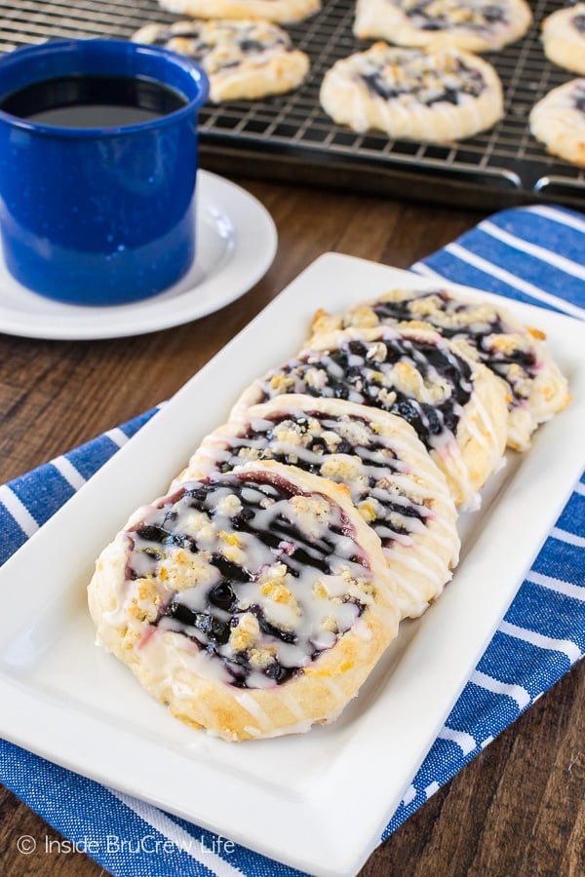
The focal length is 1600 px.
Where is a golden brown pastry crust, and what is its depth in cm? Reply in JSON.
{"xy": [203, 670], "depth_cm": 47.0}
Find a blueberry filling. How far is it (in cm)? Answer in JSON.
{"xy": [236, 579], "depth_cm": 48.5}
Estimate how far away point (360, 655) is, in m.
0.475
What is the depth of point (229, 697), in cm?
46.6
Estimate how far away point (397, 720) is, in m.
0.472
